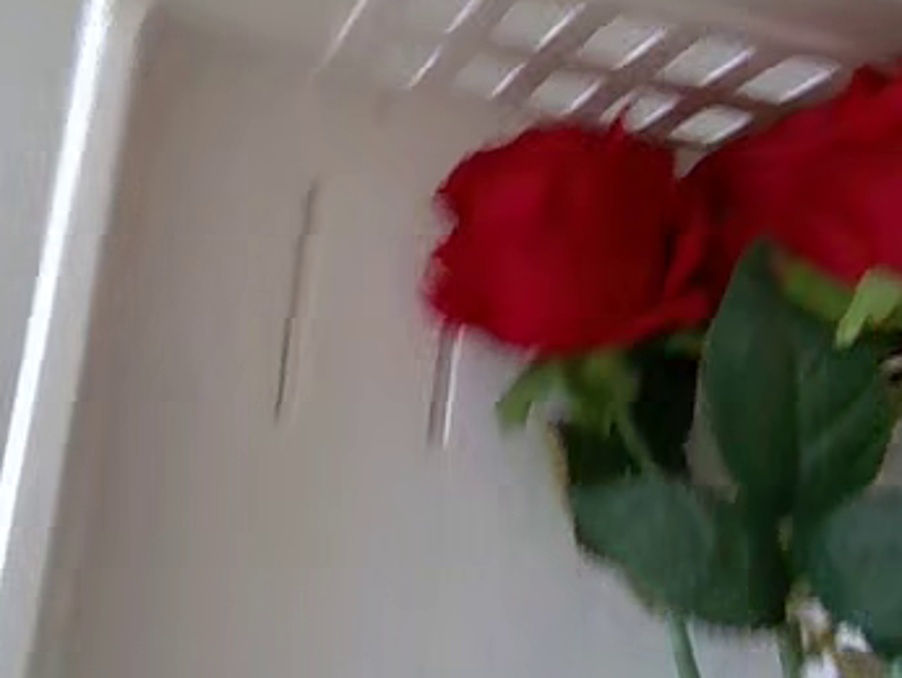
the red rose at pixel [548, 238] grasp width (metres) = 0.072
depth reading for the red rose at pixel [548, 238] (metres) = 0.271
